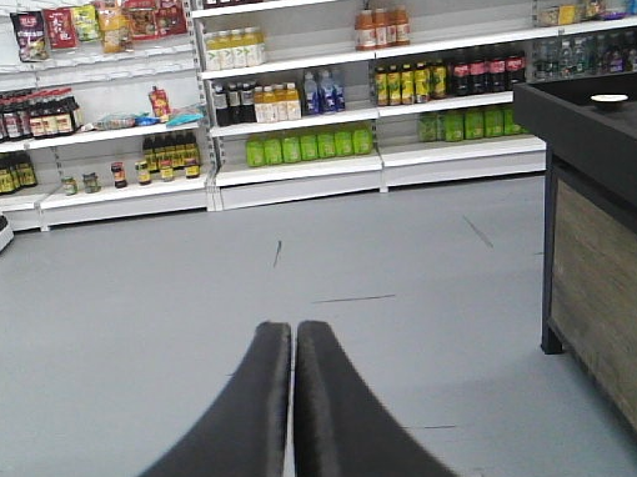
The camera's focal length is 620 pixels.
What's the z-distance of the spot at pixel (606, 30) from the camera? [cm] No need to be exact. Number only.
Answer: 321
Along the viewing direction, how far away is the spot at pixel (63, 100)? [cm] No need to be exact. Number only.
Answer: 321
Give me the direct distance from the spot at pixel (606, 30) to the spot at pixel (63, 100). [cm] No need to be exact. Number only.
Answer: 284
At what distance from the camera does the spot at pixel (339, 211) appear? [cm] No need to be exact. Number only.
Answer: 304
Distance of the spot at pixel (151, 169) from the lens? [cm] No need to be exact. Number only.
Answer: 339
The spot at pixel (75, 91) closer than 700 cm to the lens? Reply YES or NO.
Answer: YES
